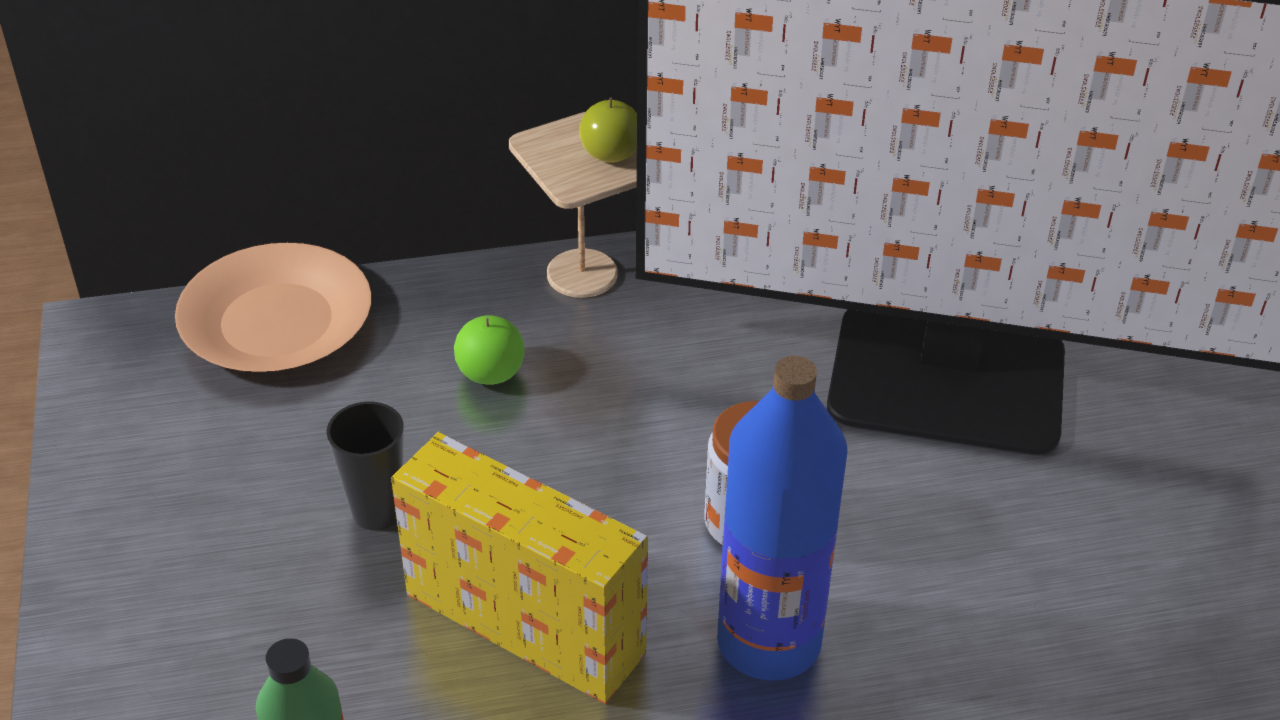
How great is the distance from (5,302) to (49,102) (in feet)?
3.985

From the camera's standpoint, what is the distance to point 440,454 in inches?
54.12

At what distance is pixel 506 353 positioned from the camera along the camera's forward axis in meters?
1.610

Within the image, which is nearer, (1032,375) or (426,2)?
(1032,375)

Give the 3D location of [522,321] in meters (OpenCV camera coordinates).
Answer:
(-0.118, -0.039, 1.714)

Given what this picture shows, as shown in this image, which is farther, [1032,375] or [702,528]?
[1032,375]

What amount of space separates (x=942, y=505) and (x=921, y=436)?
84mm

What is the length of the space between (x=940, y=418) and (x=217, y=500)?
67.1cm

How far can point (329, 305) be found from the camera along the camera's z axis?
1.723 m

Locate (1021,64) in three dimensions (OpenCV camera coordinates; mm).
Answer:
(313, -243, 1400)

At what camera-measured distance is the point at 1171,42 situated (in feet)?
4.456

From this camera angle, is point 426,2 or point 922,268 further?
point 426,2

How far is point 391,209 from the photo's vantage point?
2017mm

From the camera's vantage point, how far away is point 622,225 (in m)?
2.104

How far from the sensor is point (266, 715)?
3.974 feet

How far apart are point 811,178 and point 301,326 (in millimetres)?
538

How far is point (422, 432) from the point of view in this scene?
1.601 m
